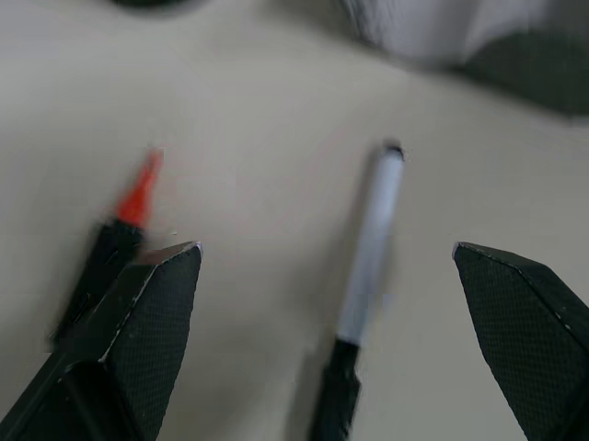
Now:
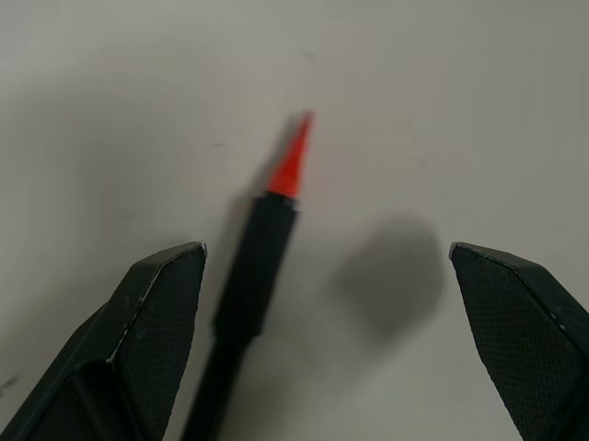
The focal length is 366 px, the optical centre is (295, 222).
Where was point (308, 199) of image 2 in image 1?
[155, 226]
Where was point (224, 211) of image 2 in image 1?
[79, 236]
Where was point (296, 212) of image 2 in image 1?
[145, 238]
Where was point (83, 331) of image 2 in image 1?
on the gripper
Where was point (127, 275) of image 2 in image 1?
on the gripper
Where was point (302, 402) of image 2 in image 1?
hidden
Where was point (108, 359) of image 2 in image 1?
on the gripper
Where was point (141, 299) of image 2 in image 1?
on the gripper
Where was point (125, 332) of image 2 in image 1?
on the gripper
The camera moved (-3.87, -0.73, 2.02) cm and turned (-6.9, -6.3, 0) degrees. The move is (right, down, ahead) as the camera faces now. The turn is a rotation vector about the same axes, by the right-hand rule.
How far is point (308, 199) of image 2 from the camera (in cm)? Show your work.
Match in image 1: (155, 226)
Lens distortion: small
Corrected for the turn = (155, 226) rotated by (6.9, 6.3, 0) degrees = (199, 182)
Disparity in x = 199 - 308 = -109 px
Pixels from centre = 199 - 295 = -96 px
Depth = (focal length × move right - pixels from centre × move ahead) / disparity = (366 × (-3.87) - (-96) × 2.02) / (-109) = (-1416.42 - (-193.92)) / (-109) = -1222.5 / (-109) = 11.2 cm
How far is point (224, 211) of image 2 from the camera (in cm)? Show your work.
Match in image 1: (79, 236)
Lens distortion: small
Corrected for the turn = (79, 236) rotated by (6.9, 6.3, 0) degrees = (130, 192)
Disparity in x = 130 - 224 = -94 px
Pixels from centre = 130 - 295 = -165 px
Depth = (focal length × move right - pixels from centre × move ahead) / disparity = (366 × (-3.87) - (-165) × 2.02) / (-94) = (-1416.42 - (-333.3)) / (-94) = -1083.12 / (-94) = 11.5 cm
